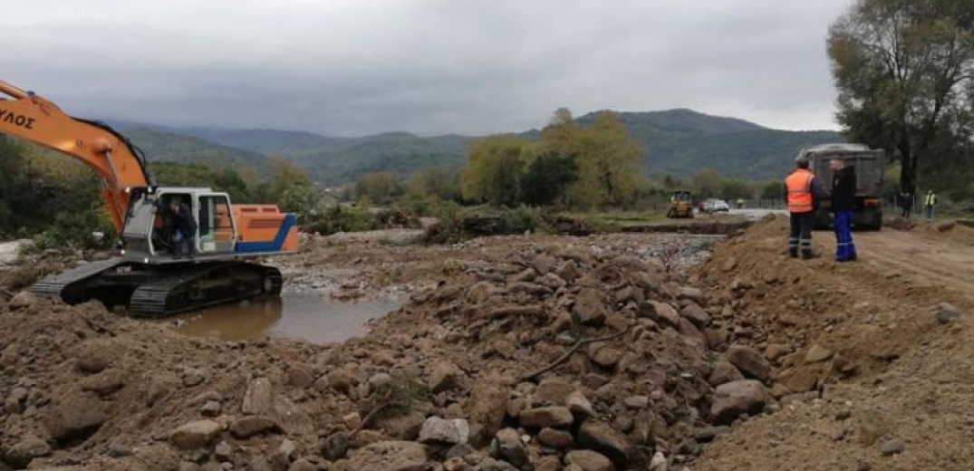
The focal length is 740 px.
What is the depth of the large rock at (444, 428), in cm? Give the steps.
Endpoints: (420, 428), (470, 432)
Actual size ≈ 38.3 cm
Apparent size = √((470 - 420)² + (432 - 428)²) = 50 px
Distance from the camera = focal length · actual size / apparent size = 740 · 38.3 / 50 = 566.8 cm
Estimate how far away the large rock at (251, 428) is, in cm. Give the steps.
Endpoints: (228, 431), (273, 419)
Actual size ≈ 34.9 cm
Apparent size = √((273 - 228)² + (431 - 419)²) = 47 px
Distance from the camera = focal length · actual size / apparent size = 740 · 34.9 / 47 = 549.5 cm
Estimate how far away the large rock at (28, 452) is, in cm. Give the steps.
Endpoints: (0, 463), (45, 441)
Actual size ≈ 40.5 cm
Apparent size = √((45 - 0)² + (463 - 441)²) = 50 px
Distance from the camera = focal length · actual size / apparent size = 740 · 40.5 / 50 = 599.4 cm
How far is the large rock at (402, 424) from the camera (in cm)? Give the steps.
Endpoints: (381, 429), (425, 417)
Actual size ≈ 36.1 cm
Apparent size = √((425 - 381)² + (429 - 417)²) = 46 px
Distance from the camera = focal length · actual size / apparent size = 740 · 36.1 / 46 = 580.7 cm
